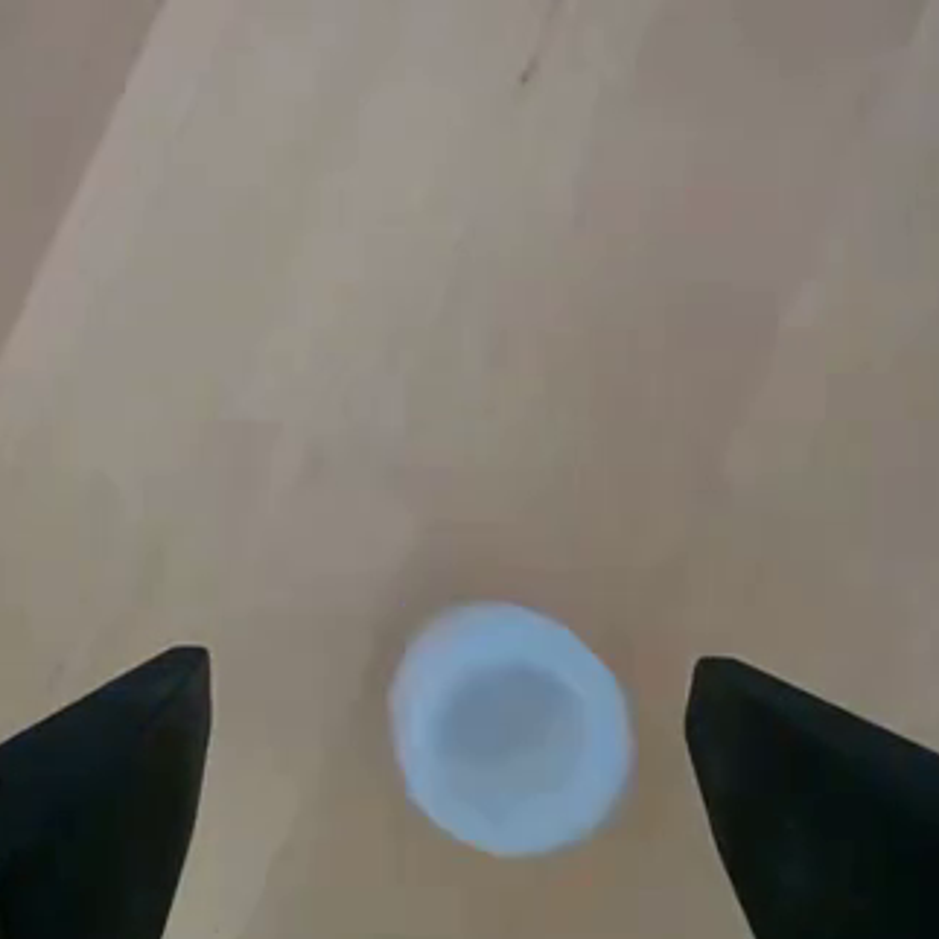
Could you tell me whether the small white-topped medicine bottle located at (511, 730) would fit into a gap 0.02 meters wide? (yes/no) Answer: No.
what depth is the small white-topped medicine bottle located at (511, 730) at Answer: 0.18 meters.
